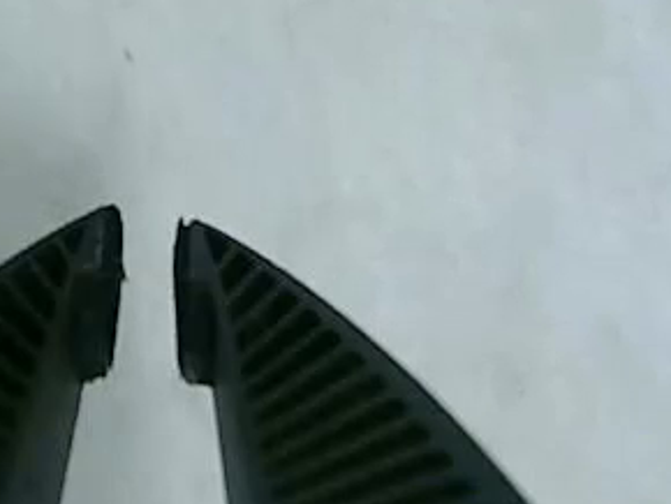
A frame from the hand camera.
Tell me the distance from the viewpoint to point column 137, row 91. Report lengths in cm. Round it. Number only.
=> 17
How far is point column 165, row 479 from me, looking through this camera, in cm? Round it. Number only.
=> 18
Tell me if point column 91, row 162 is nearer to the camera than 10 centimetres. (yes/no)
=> no
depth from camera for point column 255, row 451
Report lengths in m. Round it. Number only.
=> 0.10
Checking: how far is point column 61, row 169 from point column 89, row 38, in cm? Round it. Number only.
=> 2
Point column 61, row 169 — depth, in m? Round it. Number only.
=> 0.16
